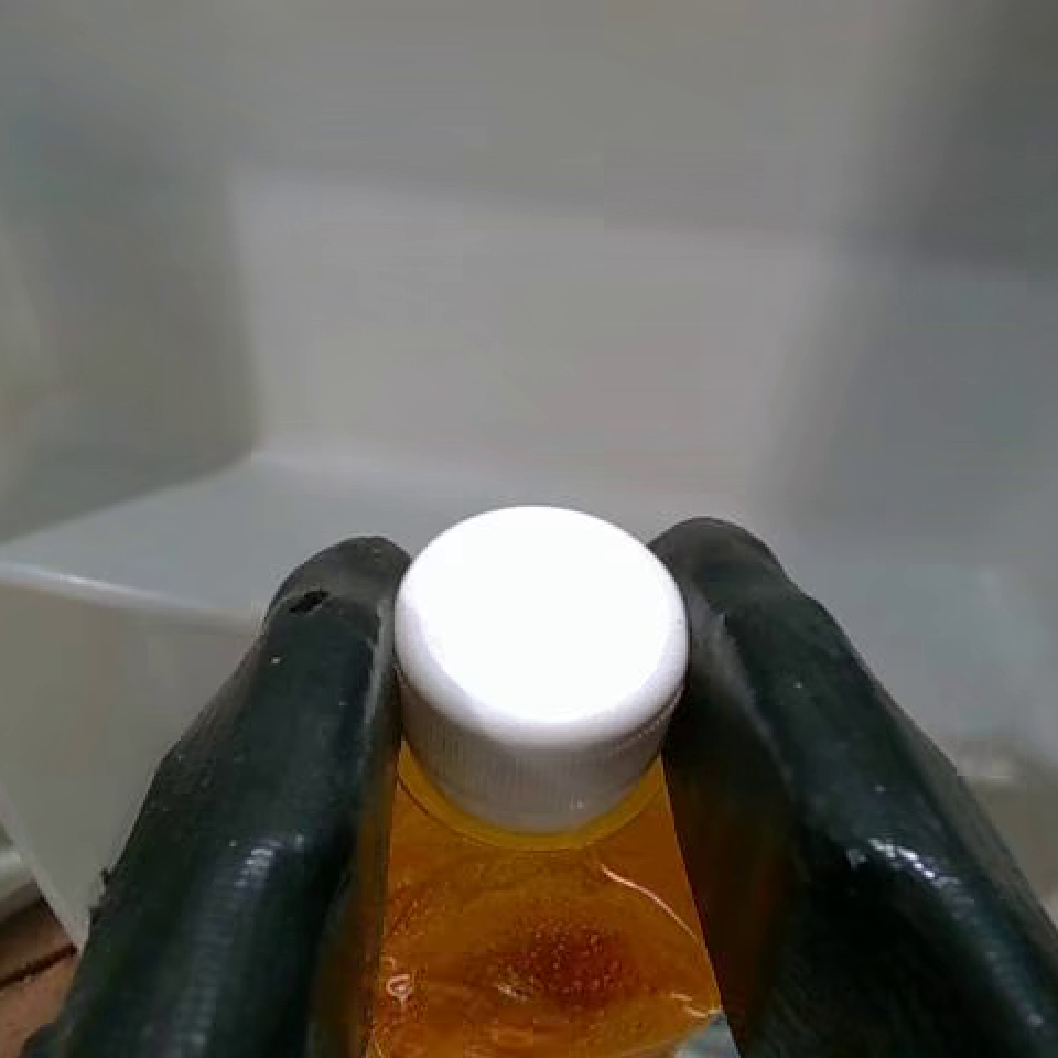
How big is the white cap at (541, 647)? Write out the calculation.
Actual size ≈ 3.0 cm
Opposite edges: (528, 508), (560, 829)
Size in pixels = √((560 − 528)² + (829 − 508)²) = 323 px
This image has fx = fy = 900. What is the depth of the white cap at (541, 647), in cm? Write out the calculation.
Depth = focal length × actual size ÷ size in pixels = 900 × 3.0 ÷ 323 = 8.4 cm
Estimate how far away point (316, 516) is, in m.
0.254
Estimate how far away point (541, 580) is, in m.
0.082
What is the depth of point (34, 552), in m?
0.242
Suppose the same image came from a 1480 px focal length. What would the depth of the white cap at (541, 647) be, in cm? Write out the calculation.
Depth = focal length × actual size ÷ size in pixels = 1480 × 3.0 ÷ 323 = 13.7 cm
